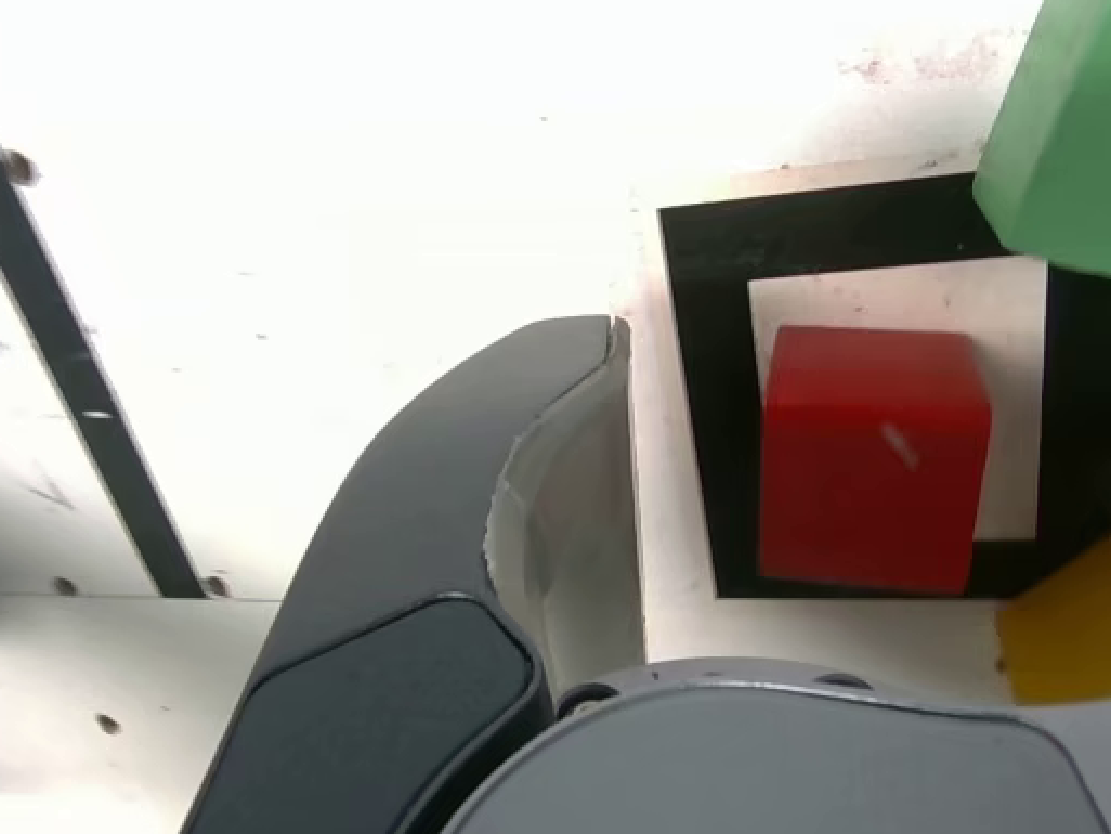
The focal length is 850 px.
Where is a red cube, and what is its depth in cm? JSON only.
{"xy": [878, 414], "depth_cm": 15.3}
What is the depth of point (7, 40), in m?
0.20
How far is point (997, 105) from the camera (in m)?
0.16
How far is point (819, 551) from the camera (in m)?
0.17
